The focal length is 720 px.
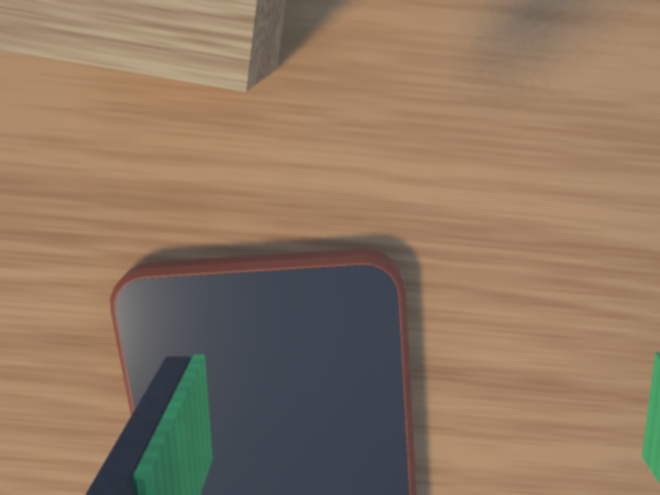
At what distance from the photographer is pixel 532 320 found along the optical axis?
18.7 centimetres

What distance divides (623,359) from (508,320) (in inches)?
1.32

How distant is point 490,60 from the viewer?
167mm

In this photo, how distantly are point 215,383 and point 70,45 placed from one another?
9.5 cm

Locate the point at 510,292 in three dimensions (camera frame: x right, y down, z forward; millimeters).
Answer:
(47, 12, 185)

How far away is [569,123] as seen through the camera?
0.170m

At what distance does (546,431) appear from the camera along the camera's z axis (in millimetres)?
197

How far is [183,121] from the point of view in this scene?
0.572ft

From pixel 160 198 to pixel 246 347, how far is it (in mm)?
43

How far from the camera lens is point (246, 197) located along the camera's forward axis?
18.0 cm

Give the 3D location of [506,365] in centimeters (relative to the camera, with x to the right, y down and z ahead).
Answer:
(4.8, 3.2, 19.2)

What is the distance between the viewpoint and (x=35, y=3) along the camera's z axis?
0.399 ft

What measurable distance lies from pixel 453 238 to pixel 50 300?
0.106 metres

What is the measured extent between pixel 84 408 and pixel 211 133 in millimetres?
86

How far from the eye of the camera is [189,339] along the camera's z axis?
7.24 inches

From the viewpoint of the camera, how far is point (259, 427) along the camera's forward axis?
19.1 centimetres

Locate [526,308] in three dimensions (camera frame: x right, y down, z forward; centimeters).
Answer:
(5.2, 1.6, 18.6)
